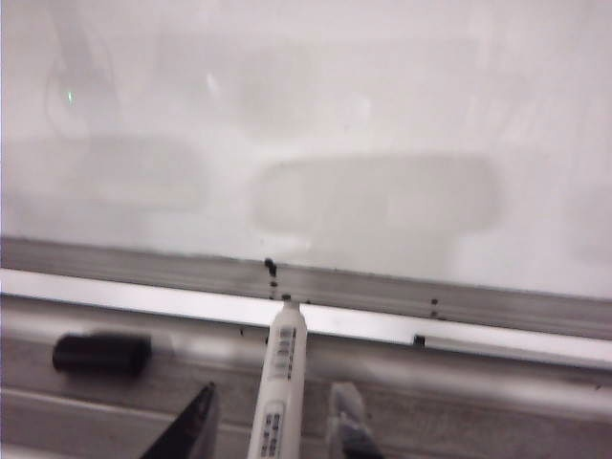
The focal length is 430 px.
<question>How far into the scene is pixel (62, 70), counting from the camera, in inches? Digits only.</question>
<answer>5.4</answer>
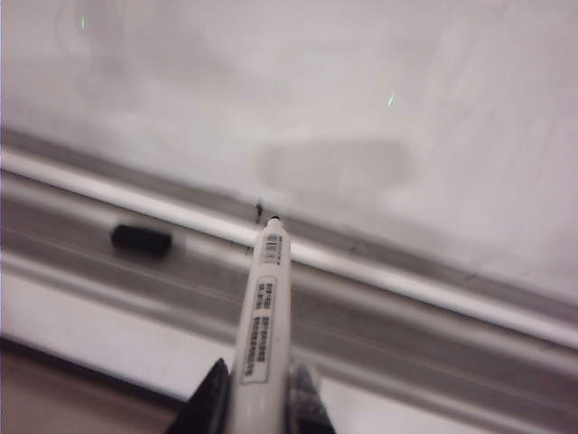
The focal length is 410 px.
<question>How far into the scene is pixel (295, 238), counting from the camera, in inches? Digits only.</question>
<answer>10.3</answer>
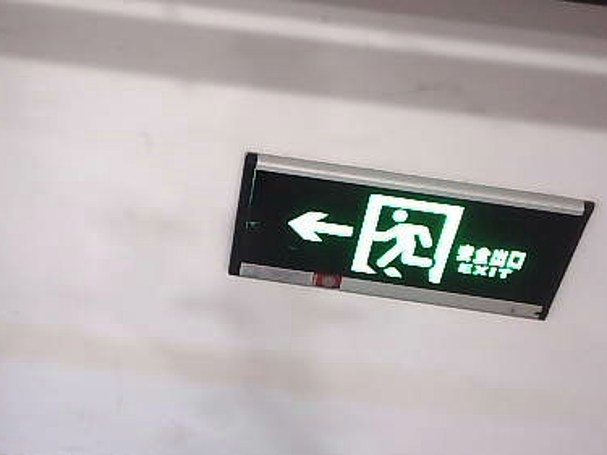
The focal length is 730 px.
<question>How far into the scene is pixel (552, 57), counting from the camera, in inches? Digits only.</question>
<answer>26.9</answer>
